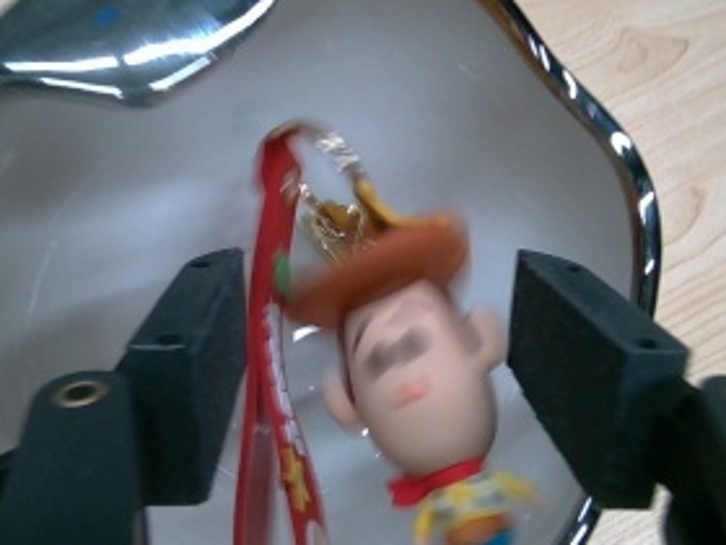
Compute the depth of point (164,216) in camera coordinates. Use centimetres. The camera is 14 centimetres from point (164,216).
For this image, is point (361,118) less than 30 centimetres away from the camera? yes
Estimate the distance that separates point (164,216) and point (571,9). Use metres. Close to 0.21 metres.
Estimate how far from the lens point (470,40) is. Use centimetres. Roughly 11 centimetres.
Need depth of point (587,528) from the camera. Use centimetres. Maybe 8 centimetres.
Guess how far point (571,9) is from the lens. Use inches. 10 inches or so.
